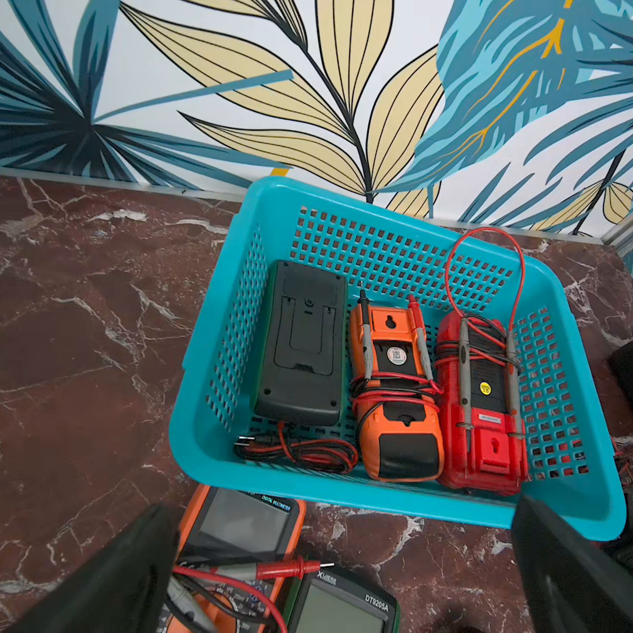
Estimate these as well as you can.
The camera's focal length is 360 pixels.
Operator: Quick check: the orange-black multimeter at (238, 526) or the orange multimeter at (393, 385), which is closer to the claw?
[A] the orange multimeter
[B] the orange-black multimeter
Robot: B
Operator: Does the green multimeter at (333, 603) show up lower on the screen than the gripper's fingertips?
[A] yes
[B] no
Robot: A
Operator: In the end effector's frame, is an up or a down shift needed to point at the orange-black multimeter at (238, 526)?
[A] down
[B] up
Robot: A
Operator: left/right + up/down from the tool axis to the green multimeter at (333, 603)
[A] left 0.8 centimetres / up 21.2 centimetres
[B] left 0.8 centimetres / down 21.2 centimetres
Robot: B
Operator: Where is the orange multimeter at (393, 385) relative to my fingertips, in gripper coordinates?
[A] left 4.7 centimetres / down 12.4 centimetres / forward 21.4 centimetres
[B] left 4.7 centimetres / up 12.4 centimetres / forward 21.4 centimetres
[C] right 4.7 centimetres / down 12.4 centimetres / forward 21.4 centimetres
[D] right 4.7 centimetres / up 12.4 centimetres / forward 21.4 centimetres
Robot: C
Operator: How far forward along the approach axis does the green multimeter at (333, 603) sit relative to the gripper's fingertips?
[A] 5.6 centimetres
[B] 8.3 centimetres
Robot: B
